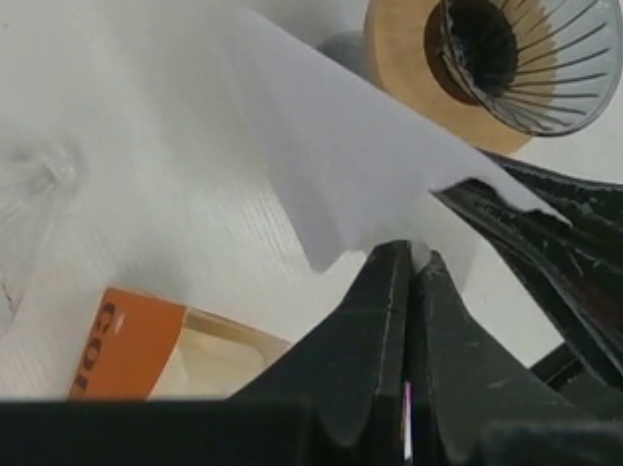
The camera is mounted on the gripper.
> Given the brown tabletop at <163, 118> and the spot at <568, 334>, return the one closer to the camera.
I'd need a view that shows the brown tabletop, and this one doesn't.
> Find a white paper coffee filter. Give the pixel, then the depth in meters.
<334, 139>, 0.16 m
